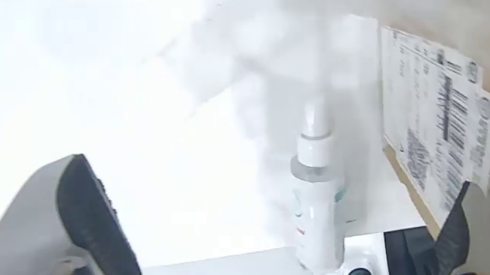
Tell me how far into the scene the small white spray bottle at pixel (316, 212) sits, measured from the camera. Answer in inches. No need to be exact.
About 10 inches
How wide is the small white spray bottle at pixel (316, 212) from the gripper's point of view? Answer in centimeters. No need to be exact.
About 4 centimeters
